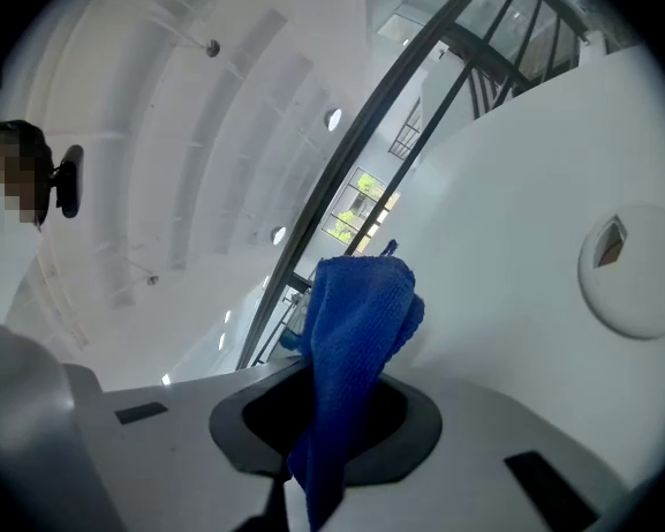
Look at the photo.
(1) Looking at this photo, what's the depth of the spot at pixel column 276, row 235? A rough figure will do.
Solution: 4.6 m.
(2) Looking at this photo, what's the depth of the spot at pixel column 277, row 173? A rough figure will do.
Solution: 4.8 m.
(3) Looking at this photo, what's the depth of the spot at pixel column 252, row 223? A rough figure will do.
Solution: 5.1 m.
(4) Looking at this photo, what's the depth of the spot at pixel column 206, row 164? A rough figure will do.
Solution: 2.8 m.
(5) Looking at this photo, what's the depth of the spot at pixel column 235, row 257? A rough figure will do.
Solution: 5.0 m.
